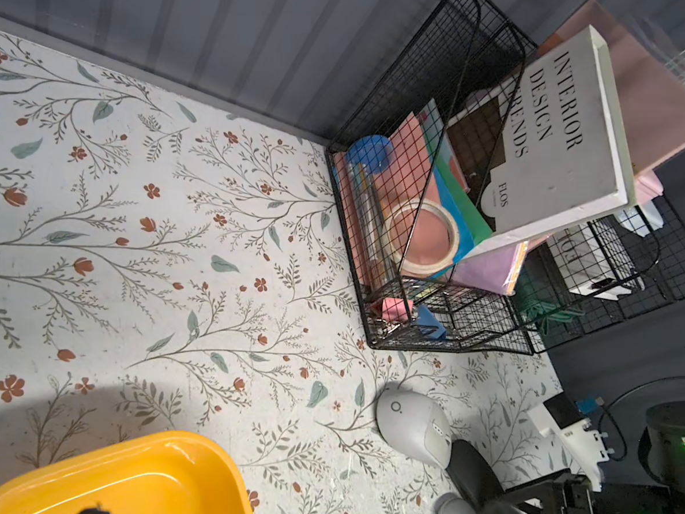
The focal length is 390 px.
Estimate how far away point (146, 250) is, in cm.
36.4
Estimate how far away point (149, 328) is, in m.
0.336
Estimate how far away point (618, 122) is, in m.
0.382
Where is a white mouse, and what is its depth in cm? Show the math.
Location: (413, 425)
Endpoints: (377, 413), (452, 438)
Size in the image = sqrt((452 - 377)^2 + (438 - 413)^2) = 79 px
Actual size ≈ 9.2 cm
Depth = focal length * actual size / size in the image = 390 * 9.2 / 79 = 45.4 cm
